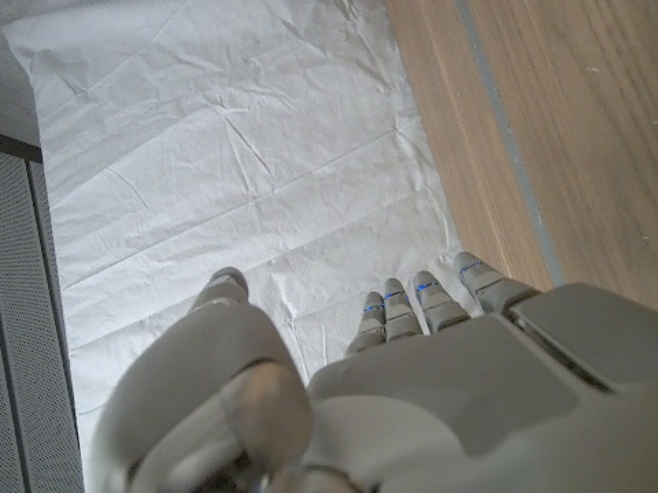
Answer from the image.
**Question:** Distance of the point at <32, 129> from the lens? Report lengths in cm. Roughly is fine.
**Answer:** 134

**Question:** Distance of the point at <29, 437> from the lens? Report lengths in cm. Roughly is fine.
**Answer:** 105

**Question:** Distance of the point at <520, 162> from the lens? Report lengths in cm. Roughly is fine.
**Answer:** 25

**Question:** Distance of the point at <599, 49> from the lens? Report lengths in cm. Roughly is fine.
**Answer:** 15

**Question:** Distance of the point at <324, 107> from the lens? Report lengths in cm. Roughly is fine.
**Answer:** 58

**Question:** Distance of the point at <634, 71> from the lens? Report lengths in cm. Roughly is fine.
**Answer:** 14

